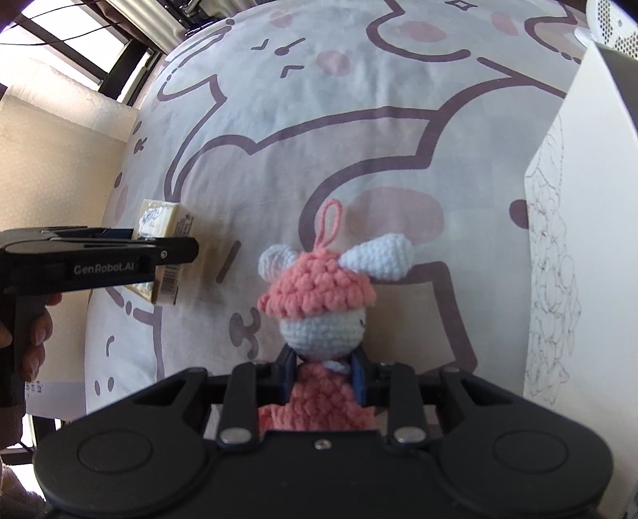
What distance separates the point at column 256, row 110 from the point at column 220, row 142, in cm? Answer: 4.6 cm
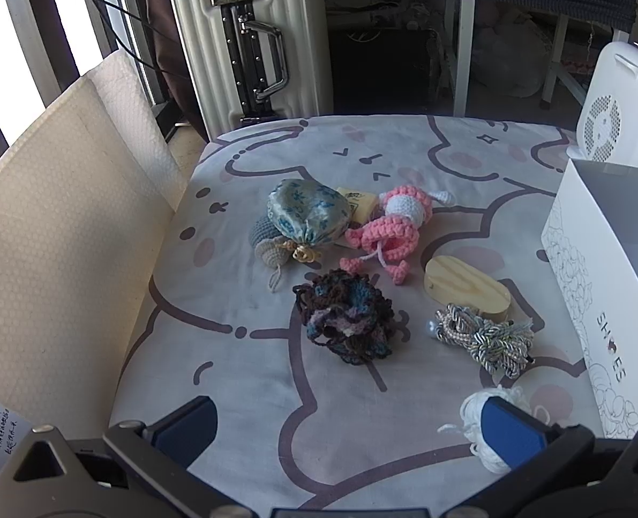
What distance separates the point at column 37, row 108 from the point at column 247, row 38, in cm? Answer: 35.1 cm
